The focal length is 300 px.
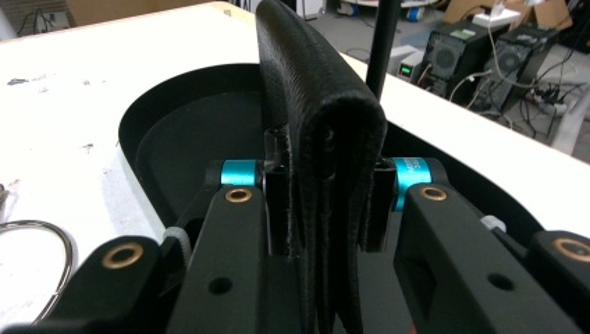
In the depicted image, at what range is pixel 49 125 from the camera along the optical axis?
0.852 ft

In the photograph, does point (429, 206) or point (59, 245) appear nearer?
point (429, 206)

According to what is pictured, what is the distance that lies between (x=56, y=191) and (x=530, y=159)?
1.175 feet

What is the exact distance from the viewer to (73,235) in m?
0.177

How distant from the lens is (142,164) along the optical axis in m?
0.221

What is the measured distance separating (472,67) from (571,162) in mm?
1304

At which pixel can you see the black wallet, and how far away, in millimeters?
(316,139), 67 millimeters

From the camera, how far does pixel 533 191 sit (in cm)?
20.9

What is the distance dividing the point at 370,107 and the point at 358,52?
2056 mm

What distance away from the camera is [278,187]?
0.277 ft

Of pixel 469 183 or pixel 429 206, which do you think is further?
pixel 469 183

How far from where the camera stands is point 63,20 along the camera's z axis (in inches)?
68.65

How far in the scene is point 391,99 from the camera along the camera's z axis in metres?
0.323

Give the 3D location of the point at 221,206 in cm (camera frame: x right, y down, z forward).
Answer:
(-1.7, 0.9, 7.2)

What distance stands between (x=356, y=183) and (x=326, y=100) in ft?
0.068

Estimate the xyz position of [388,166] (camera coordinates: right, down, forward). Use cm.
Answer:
(2.7, 0.0, 8.8)

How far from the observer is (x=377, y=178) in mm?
86

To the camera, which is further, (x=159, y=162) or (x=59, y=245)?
(x=159, y=162)
